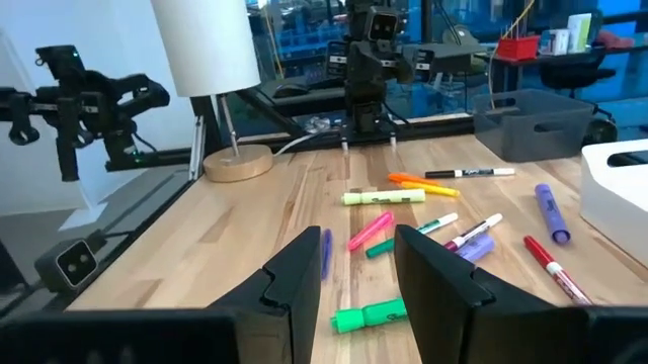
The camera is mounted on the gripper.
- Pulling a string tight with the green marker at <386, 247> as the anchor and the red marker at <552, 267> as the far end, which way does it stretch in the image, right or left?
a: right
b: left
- a
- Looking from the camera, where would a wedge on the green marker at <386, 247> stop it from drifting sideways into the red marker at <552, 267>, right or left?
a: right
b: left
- a
